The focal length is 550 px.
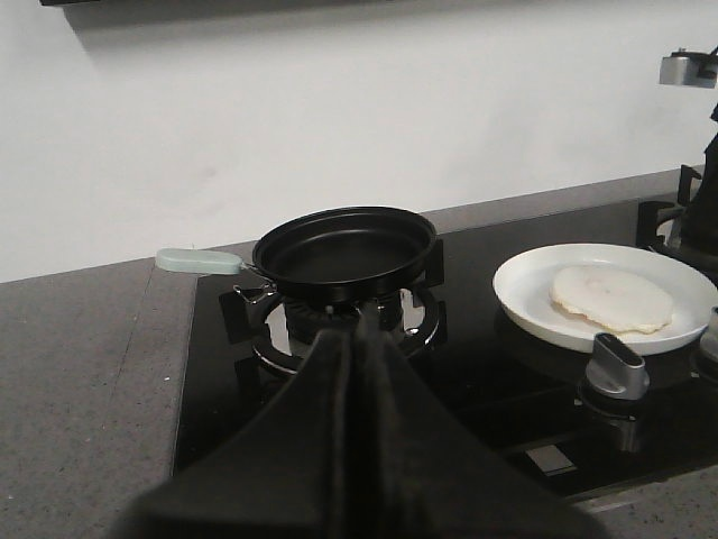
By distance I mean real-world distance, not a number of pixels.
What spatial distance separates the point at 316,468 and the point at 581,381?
40.0cm

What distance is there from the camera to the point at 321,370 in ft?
0.32

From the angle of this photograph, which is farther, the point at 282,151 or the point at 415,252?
the point at 282,151

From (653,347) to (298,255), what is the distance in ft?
1.03

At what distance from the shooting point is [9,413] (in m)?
0.46

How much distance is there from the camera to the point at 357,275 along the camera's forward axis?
495 mm

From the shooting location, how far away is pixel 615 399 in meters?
0.40

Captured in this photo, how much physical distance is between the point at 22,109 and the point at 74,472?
0.44 meters

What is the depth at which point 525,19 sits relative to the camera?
72.7 cm

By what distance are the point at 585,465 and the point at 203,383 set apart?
296mm

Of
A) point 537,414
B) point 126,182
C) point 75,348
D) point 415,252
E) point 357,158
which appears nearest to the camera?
point 537,414

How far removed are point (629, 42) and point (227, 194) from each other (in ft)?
1.95

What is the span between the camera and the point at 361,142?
743 millimetres

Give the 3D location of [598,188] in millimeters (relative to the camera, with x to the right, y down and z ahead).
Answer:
(359, -85, 832)

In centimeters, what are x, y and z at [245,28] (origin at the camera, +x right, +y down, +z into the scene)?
(-13.6, -25.5, 65.5)

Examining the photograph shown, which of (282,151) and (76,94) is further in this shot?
(282,151)

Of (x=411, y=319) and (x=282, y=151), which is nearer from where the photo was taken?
(x=411, y=319)

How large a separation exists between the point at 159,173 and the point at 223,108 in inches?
4.58

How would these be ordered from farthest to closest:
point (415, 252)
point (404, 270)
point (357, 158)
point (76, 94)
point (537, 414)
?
1. point (357, 158)
2. point (76, 94)
3. point (415, 252)
4. point (404, 270)
5. point (537, 414)

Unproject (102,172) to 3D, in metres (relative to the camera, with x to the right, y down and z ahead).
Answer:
(-0.317, -0.089, 0.683)

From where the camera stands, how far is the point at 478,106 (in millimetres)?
761

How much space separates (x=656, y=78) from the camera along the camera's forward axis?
807 millimetres

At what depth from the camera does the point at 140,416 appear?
43.7cm
